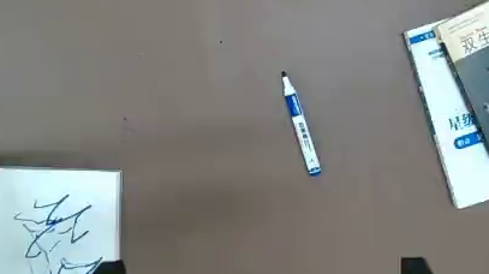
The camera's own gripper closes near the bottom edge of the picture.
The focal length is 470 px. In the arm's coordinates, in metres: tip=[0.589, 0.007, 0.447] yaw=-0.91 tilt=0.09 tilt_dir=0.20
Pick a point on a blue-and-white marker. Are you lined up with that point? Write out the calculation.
Blue-and-white marker: at (293, 102)
Where the gripper would land: (274, 127)
Gap right in the picture ≈ 0.024 m
Gap up in the picture ≈ 0.032 m
Picture right, in the arm's axes = (cos(yaw), sin(yaw)) = (cos(-0.91), sin(-0.91)) = (0.614, -0.790)
Picture up, in the arm's axes = (-sin(yaw), cos(yaw)) = (0.790, 0.614)
Move = gap right × picture right + gap up × picture up = 0.024 × (0.614, -0.790) + 0.032 × (0.790, 0.614) = (0.040, 0.001) m
Goal = tip + move = (0.589, 0.007) + (0.040, 0.001) = (0.629, 0.008) m
Distance to move = √(0.040² + 0.001²) = 0.040 m
Lined up (within 0.02 m)? 0.040 ≥ 0.02, so no
